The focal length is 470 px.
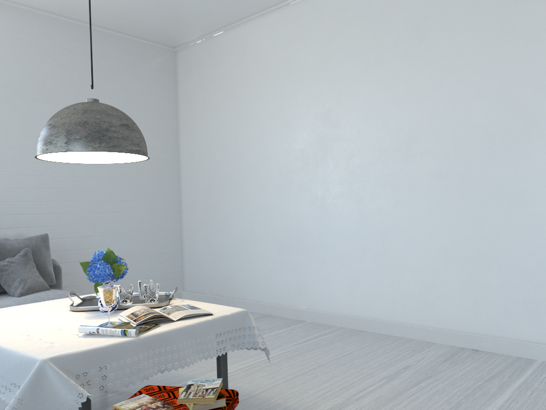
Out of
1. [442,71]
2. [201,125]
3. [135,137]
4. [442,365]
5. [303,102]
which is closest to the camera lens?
[135,137]

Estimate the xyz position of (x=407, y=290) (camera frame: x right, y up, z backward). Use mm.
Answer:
(1301, -739, -4570)

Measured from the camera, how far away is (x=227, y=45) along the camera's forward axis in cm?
619

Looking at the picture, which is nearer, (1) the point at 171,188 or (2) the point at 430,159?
(2) the point at 430,159

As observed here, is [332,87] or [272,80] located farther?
[272,80]

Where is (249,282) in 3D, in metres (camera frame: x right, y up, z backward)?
(-0.30, -0.87, -6.02)

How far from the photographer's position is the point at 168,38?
6488 millimetres

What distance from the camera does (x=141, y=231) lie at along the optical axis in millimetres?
6460

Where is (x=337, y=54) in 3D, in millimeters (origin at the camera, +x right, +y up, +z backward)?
(691, 1697, -5040)

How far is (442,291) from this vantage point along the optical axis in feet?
14.2

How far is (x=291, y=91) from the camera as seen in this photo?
5.48 metres

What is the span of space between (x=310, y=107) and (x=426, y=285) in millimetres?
2293

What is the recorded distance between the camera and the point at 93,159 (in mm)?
2922

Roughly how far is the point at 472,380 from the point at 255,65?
4230 mm

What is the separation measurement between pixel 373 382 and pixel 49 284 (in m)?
3.52

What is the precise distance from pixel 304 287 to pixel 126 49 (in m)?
3.95

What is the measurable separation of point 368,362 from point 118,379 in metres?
2.40

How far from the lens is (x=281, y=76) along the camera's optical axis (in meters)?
5.58

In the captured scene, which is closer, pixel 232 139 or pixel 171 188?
pixel 232 139

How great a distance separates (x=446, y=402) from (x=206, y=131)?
15.3 feet

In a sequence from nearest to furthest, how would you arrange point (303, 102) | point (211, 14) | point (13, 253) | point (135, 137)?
point (135, 137)
point (13, 253)
point (303, 102)
point (211, 14)

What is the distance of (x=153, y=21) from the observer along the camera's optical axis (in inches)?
232

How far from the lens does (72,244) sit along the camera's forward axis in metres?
5.76
